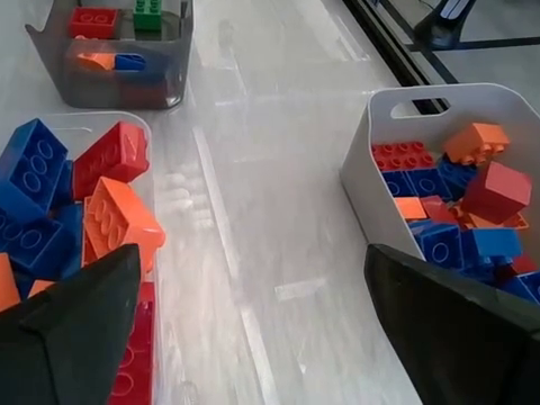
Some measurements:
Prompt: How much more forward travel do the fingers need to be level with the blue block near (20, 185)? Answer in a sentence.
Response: The remaining forward travel before the fingers are even with the blue block near (20, 185) is 0.110 m.

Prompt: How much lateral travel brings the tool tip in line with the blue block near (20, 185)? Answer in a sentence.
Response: Seen from the wrist camera, the blue block near (20, 185) is offset from the fingertips by 0.127 m to the left.

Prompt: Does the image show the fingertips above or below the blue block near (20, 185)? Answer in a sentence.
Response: In the image, the fingertips are below the blue block near (20, 185).

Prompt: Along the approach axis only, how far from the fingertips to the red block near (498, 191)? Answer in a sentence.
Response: The approach depth from the fingertips to the red block near (498, 191) is about 0.155 m.

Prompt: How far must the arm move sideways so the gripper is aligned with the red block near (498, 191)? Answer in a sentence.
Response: To line the gripper up with the red block near (498, 191), it needs to move 0.196 m to the right.

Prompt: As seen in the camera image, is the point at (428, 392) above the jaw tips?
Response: No.

